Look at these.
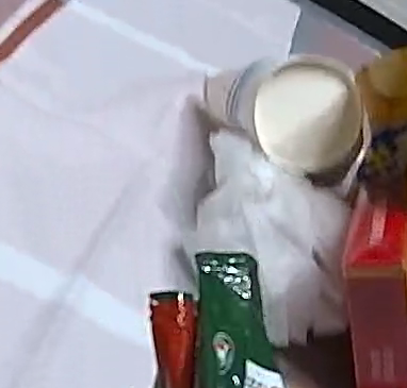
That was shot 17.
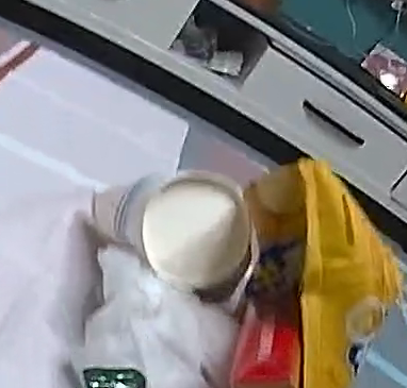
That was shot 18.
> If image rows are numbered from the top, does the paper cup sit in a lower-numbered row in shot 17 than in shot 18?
Yes.
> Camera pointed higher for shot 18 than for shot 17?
Yes.
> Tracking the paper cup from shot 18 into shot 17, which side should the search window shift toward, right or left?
Right.
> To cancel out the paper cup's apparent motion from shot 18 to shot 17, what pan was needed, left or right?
Right.
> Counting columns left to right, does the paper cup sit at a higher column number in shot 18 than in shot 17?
No.
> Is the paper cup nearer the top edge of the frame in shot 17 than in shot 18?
Yes.
